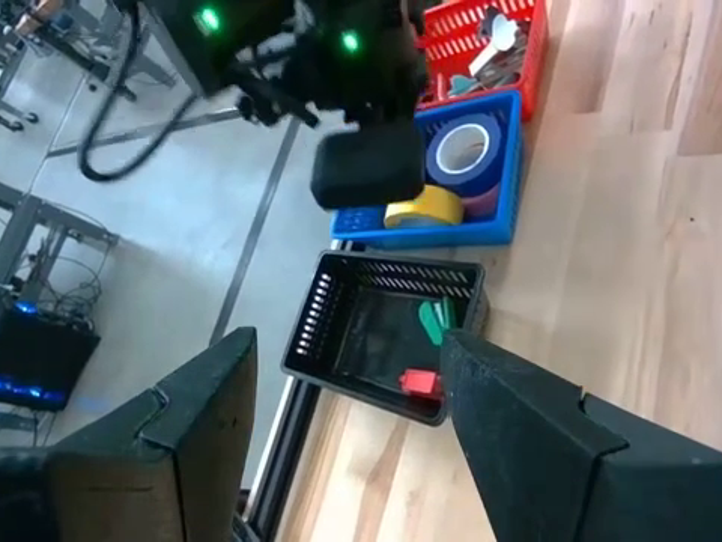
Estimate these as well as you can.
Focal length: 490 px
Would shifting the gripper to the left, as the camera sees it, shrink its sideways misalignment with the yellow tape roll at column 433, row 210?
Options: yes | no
no
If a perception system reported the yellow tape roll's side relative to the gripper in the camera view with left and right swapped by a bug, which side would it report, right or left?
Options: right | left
left
